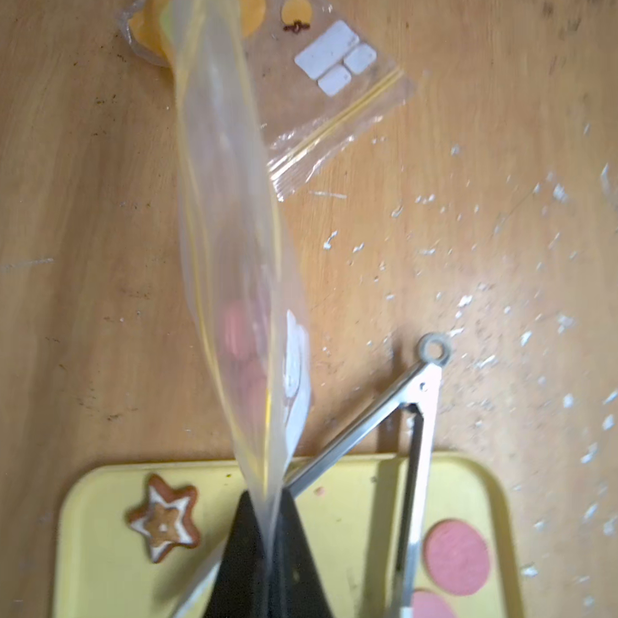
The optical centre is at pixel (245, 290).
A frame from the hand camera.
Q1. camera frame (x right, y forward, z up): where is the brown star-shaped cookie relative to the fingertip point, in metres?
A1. (-0.069, 0.162, -0.094)

